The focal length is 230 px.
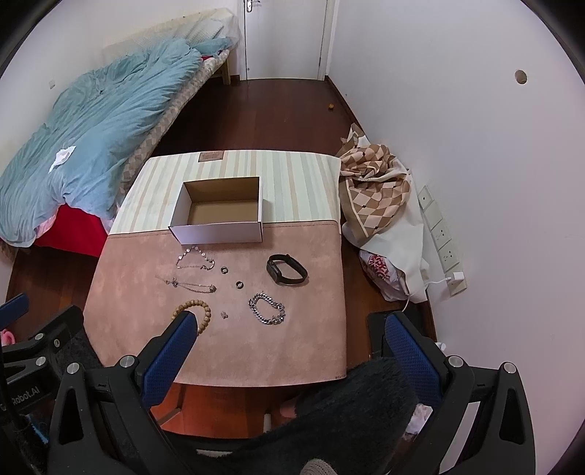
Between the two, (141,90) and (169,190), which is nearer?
(169,190)

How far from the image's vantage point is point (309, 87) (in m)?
1.89

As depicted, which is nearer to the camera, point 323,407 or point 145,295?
point 323,407

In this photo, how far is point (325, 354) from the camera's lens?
0.36m

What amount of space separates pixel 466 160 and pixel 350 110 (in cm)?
129.6

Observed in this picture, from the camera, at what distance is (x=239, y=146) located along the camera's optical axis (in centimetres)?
130.6

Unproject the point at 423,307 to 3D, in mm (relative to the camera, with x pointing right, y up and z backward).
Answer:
(553, -245, -799)

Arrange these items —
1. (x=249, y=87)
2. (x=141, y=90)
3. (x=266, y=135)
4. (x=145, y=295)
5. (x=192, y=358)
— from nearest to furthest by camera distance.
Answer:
(x=192, y=358) < (x=145, y=295) < (x=141, y=90) < (x=266, y=135) < (x=249, y=87)

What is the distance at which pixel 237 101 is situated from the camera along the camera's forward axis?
166.2 cm

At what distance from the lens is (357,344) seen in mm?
775

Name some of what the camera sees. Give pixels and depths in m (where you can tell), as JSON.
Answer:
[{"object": "silver chain bracelet", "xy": [267, 308]}, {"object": "checked cloth", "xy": [376, 190], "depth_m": 0.880}, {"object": "black band", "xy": [287, 269]}, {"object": "wooden bead bracelet", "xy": [199, 310]}, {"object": "open empty cardboard box", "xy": [219, 210], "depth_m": 0.489}]

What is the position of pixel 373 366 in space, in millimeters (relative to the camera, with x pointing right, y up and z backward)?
(144, -205, -335)

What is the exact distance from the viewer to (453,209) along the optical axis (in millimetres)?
630

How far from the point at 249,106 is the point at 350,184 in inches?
51.77

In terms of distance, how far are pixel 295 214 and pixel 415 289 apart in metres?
0.52

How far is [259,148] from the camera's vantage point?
4.261 ft

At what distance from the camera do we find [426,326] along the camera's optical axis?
769 millimetres

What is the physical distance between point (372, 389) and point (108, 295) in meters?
0.55
